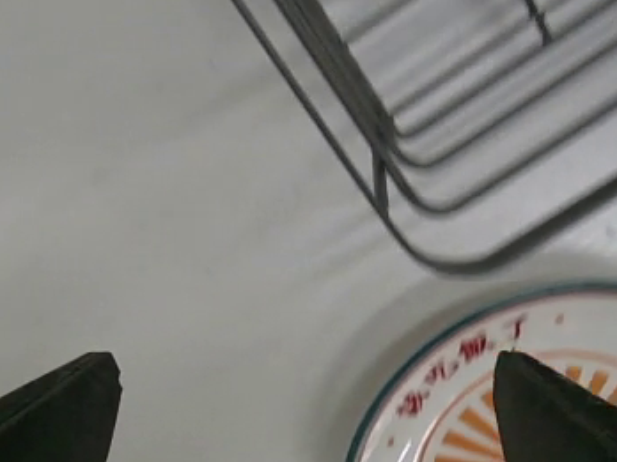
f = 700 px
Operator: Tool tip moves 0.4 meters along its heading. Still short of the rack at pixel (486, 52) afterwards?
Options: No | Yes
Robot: No
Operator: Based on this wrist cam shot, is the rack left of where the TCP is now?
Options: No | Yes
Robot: No
